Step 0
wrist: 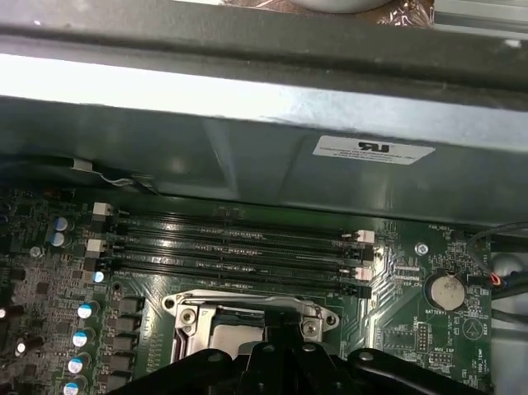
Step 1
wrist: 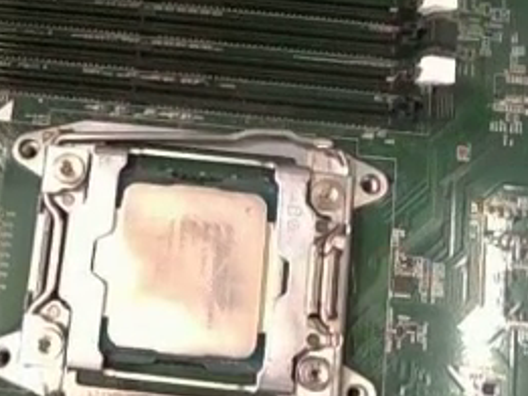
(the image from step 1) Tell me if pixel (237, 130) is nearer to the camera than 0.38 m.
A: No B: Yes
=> B
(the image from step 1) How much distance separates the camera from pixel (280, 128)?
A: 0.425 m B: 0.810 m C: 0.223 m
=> C
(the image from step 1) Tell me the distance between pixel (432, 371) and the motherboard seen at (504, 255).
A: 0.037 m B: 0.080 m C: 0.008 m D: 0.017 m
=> A
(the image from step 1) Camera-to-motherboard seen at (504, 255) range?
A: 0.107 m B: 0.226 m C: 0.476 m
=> B
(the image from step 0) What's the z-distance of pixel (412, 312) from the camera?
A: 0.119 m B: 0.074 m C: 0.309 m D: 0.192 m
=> D
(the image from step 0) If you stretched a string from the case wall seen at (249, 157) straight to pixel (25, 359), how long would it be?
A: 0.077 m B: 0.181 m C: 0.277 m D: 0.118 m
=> B
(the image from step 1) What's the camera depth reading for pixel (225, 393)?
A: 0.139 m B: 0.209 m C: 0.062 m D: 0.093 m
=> B
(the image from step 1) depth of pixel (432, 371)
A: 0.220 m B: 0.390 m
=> A
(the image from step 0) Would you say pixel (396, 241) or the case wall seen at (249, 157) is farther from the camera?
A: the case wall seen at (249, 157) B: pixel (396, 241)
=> B
